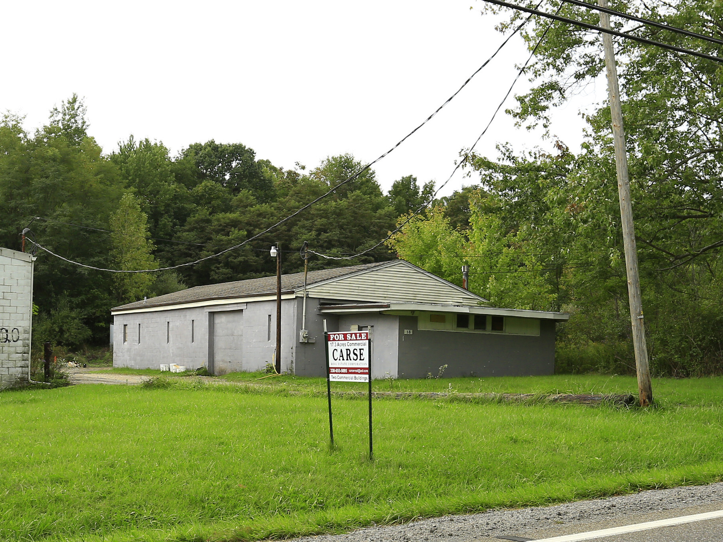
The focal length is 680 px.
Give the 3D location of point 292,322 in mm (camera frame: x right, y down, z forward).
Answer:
(-2523, 1874, 24704)

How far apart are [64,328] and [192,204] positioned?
2370 cm

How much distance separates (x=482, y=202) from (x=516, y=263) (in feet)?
41.4

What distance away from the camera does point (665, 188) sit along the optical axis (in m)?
17.2

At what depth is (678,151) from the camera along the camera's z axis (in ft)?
56.7

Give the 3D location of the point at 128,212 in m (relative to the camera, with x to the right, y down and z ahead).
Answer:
(-18.41, -4.61, 53.02)

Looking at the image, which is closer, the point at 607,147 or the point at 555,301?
the point at 607,147

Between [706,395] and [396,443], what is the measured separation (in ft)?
32.3

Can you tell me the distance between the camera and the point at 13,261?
18.9 meters

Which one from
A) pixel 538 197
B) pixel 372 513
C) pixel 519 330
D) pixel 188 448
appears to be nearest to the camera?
pixel 372 513

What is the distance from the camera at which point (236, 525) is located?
6.26m

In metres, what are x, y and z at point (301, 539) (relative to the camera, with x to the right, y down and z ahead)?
(-0.53, 2.37, 5.96)

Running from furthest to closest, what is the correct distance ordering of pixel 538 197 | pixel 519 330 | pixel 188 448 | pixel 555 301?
pixel 555 301 → pixel 519 330 → pixel 538 197 → pixel 188 448

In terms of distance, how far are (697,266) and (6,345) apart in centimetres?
2440

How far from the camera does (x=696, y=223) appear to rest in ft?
67.0

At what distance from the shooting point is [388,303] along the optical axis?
21.8m

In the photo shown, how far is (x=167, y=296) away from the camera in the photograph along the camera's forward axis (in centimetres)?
3471

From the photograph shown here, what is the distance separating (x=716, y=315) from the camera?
2393cm

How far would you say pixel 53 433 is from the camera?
993 centimetres

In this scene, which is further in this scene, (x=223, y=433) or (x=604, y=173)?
(x=604, y=173)

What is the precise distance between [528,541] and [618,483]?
2.72 meters

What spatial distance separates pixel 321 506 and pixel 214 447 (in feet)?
8.14

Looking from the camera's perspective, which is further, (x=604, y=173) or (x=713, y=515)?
(x=604, y=173)
